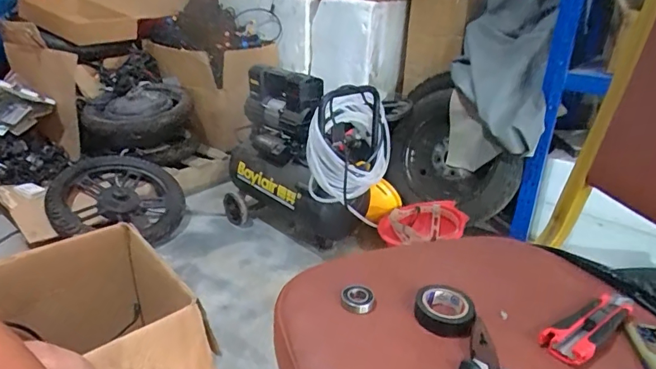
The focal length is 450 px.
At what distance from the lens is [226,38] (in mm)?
1791

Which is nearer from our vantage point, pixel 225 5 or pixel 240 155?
pixel 240 155

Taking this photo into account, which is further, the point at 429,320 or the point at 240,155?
the point at 240,155

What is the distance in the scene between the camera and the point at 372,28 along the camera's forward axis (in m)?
1.504

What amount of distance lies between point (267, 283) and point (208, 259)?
212 mm

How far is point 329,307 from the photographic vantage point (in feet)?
1.468

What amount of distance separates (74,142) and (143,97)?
28.0cm

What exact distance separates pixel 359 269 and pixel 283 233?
3.015 ft

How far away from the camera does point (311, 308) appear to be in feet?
1.439

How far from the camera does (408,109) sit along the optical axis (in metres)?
1.485

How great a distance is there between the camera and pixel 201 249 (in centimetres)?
132.4

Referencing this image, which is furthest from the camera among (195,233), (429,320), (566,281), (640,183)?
(195,233)

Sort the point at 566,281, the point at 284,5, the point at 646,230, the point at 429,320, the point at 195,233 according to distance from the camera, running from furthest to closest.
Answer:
the point at 284,5, the point at 195,233, the point at 646,230, the point at 566,281, the point at 429,320

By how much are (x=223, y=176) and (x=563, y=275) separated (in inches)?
50.60

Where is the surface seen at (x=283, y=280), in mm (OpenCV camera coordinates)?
(-121, 257, 1201)

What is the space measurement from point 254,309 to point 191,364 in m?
0.421

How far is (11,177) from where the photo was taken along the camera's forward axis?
1.378 meters

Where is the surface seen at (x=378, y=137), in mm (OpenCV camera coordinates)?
(137, -126, 1208)

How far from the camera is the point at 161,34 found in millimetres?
1752

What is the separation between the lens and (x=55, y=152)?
1.569 m

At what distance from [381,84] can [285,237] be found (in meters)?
0.651

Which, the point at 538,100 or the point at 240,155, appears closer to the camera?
the point at 538,100

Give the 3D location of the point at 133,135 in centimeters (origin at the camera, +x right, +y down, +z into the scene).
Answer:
(-62.7, -16.0, 144.5)
